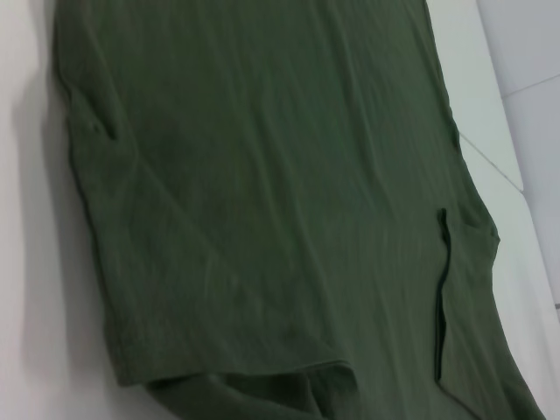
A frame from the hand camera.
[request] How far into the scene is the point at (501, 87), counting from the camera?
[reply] Approximately 96.4 centimeters.
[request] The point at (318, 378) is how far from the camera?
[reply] Approximately 27.1 centimeters.
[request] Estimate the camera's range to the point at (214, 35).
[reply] Approximately 29.4 centimeters.
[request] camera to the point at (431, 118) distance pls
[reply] Approximately 56.8 centimeters.
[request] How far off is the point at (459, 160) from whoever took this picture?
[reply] Approximately 59.8 centimeters.
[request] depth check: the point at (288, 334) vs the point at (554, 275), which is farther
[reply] The point at (554, 275).
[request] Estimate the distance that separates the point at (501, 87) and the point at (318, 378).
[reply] Approximately 85.0 centimeters.
